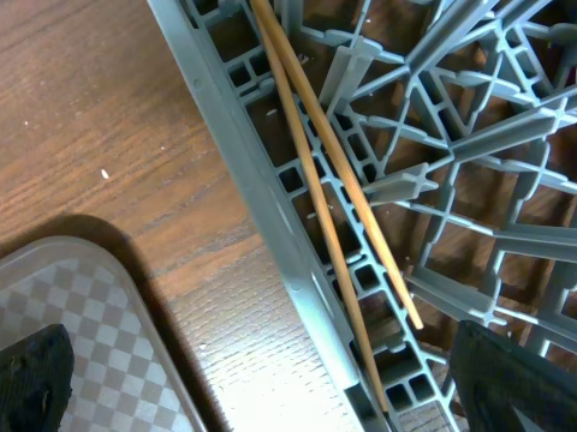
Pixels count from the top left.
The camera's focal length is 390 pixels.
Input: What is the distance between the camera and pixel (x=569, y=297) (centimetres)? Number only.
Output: 23.8
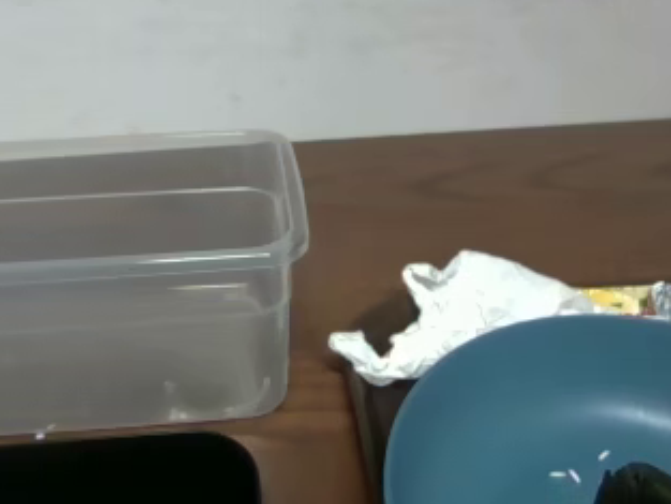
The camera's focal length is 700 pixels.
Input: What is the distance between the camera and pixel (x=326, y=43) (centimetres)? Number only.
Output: 58.7
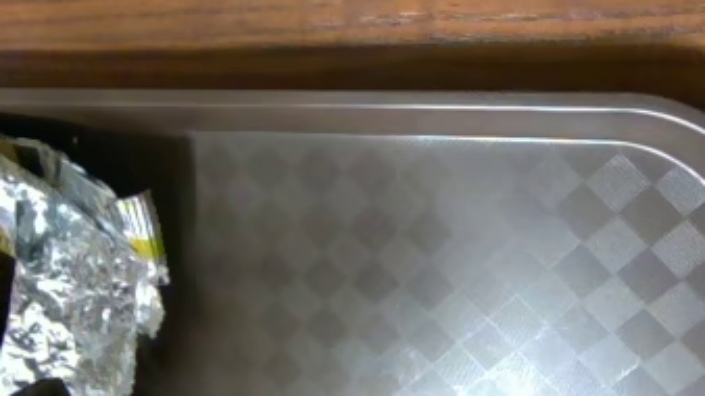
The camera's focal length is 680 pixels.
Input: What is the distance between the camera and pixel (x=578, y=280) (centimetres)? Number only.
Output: 19.1
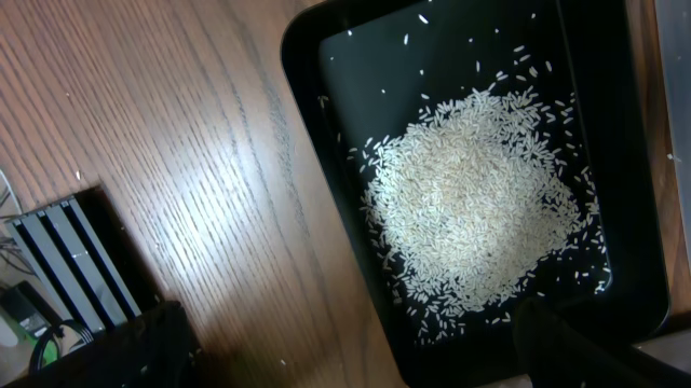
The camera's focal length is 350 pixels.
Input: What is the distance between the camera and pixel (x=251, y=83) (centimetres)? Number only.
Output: 24.0
